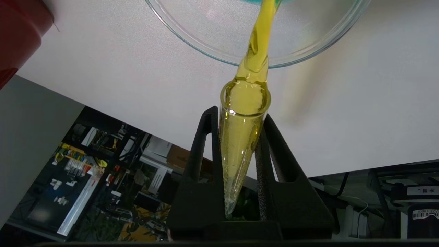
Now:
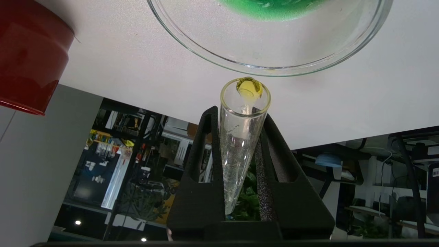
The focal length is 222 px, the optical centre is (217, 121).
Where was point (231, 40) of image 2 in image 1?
[213, 25]
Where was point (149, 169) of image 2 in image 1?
[120, 195]
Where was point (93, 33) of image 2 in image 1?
[74, 21]
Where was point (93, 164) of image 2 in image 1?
[59, 183]
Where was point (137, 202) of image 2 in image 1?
[99, 232]
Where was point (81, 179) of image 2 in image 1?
[42, 198]
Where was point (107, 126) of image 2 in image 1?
[83, 143]
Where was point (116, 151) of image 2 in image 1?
[87, 171]
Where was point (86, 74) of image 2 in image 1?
[63, 73]
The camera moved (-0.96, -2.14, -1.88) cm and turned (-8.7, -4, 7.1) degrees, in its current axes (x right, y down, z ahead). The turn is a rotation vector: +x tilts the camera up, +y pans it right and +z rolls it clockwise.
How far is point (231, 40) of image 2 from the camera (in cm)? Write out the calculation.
Match in image 1: (213, 25)
Lens distortion: small
With the camera's turn undone = (213, 25) rotated by (8.7, 4, -7.1) degrees = (214, -18)
Disparity in y = -18 − 40 = -58 px
Pixels from centre = -18 − 121 = -139 px
Depth = (focal length × move down − pixels from centre × move ahead) / disparity = (222 × (-2.14) − (-139) × (-1.88)) / (-58) = (-475.08 − 261.32) / (-58) = -736.4 / (-58) = 12.7 cm
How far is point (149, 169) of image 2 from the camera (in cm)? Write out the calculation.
Match in image 1: (120, 195)
Lens distortion: small
With the camera's turn undone = (120, 195) rotated by (8.7, 4, -7.1) degrees = (149, 167)
Disparity in y = 167 − 169 = -2 px, too small to triangulate
Depth by eye ≈ 254.2 cm
